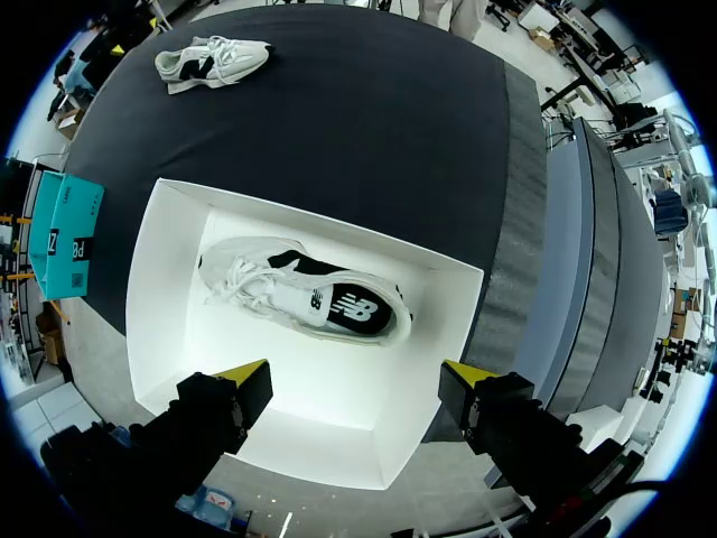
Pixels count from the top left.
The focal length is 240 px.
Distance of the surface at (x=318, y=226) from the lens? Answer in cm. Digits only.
25.6
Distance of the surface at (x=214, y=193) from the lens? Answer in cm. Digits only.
20.8
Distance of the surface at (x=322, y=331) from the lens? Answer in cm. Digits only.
26.9
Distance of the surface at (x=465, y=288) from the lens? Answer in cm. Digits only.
23.4
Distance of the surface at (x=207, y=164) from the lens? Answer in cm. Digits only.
32.2
